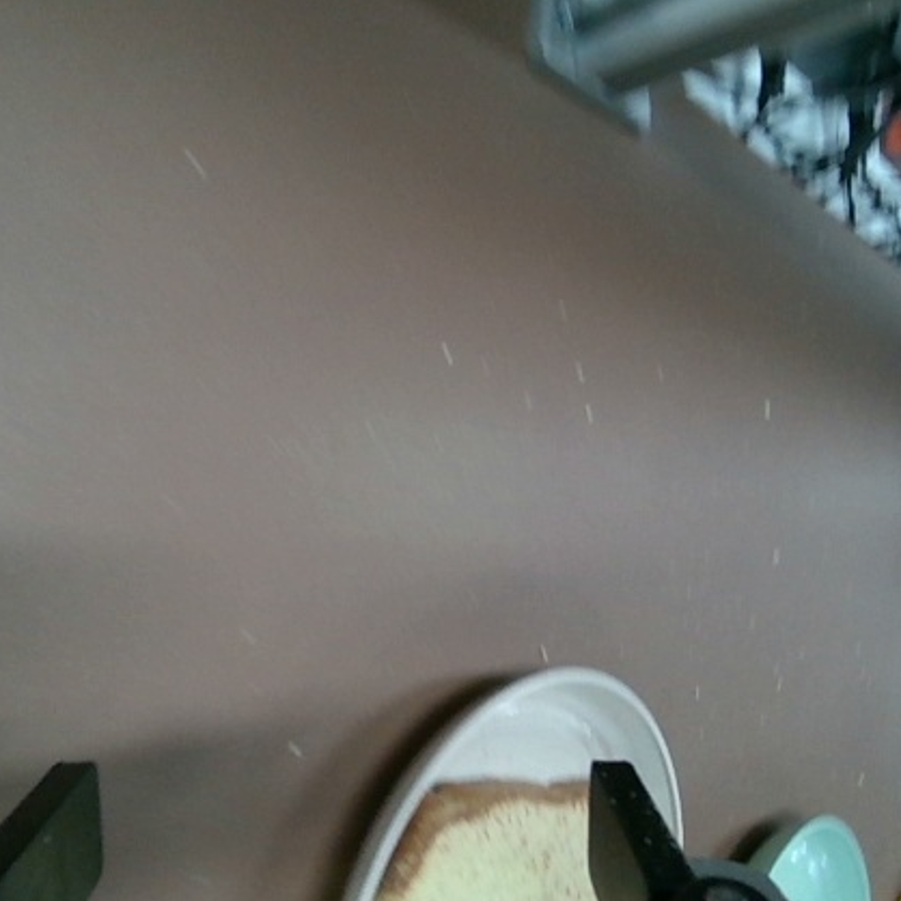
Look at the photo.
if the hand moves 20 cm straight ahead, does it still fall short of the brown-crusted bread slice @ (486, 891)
No.
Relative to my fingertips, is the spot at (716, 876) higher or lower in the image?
Lower.
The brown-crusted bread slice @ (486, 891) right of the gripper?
Yes.
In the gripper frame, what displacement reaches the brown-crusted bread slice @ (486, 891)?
Right by 4.2 cm, down by 10.8 cm, forward by 13.4 cm.
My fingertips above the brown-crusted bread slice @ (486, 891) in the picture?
Yes.
